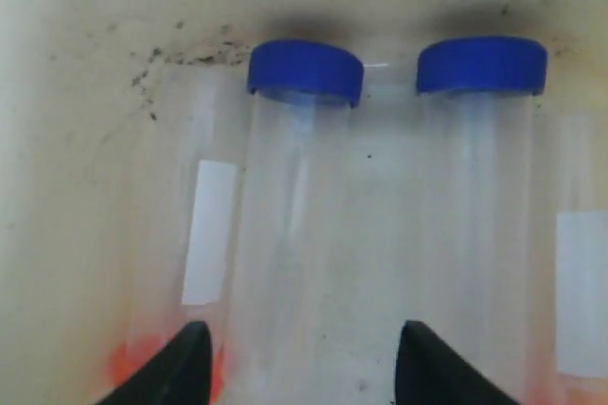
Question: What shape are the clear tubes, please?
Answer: The clear tubes are long and cylindrical.

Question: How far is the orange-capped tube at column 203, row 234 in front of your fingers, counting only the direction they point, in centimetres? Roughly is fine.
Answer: Roughly 5 centimeters

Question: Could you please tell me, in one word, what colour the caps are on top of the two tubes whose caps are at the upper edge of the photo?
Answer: Blue

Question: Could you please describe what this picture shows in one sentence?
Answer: Several clear plastic tubes, two with blue caps at the top and others with white labels and blurry orange-red ends, lie on a pale surface, with two dark gripper fingers at the bottom edge.

